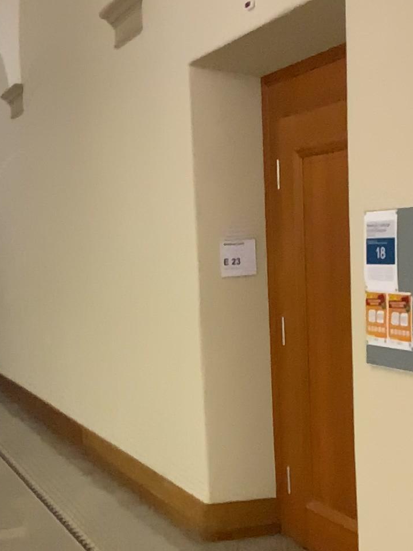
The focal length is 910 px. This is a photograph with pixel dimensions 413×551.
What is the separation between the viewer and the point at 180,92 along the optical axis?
5.03 meters

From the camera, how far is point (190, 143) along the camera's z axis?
4977mm

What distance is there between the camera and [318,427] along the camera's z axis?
476 centimetres

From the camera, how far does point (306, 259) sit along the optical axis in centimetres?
481

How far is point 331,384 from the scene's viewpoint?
15.2 feet

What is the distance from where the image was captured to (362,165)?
3457 millimetres

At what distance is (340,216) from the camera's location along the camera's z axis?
14.7 feet
